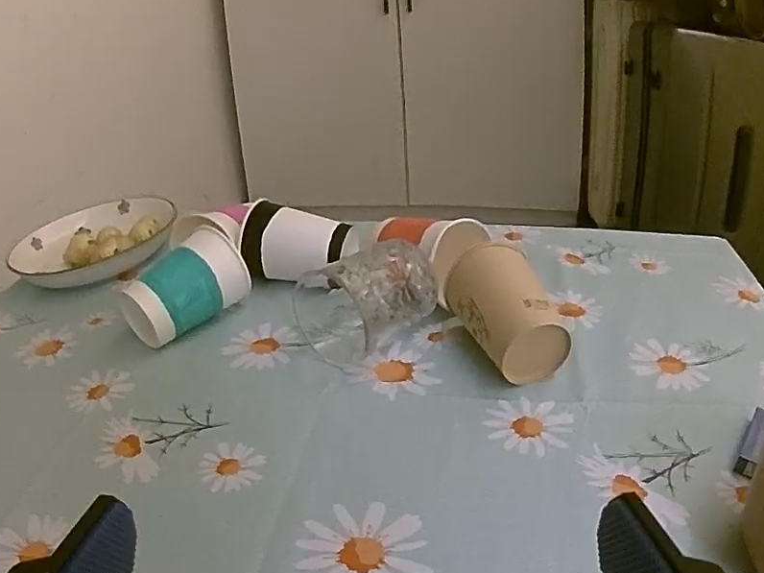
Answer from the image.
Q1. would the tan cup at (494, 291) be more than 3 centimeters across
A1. yes

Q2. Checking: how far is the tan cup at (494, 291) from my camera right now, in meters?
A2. 0.38 meters

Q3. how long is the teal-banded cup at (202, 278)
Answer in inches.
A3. 4 inches

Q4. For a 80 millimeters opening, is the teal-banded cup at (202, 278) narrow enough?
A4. yes

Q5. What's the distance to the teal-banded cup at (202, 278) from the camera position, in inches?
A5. 18 inches

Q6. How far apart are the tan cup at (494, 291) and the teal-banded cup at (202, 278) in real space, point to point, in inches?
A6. 9 inches

